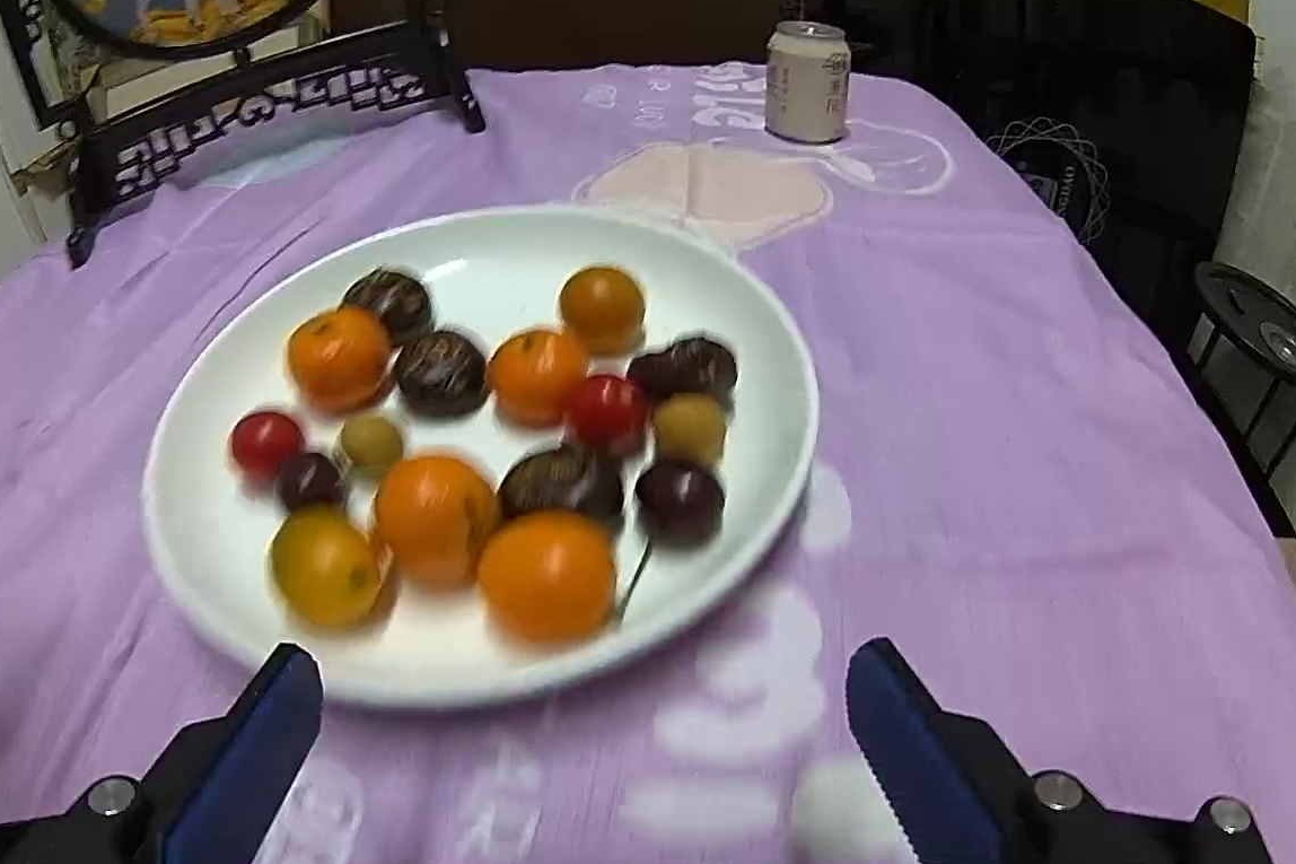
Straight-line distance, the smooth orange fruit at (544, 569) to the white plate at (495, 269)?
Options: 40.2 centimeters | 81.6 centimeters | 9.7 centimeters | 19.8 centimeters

19.8 centimeters

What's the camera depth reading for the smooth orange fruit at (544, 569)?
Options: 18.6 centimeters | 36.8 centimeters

18.6 centimeters

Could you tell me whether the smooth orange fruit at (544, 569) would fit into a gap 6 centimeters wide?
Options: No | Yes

Yes

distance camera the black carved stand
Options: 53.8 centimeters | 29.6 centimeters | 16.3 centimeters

53.8 centimeters

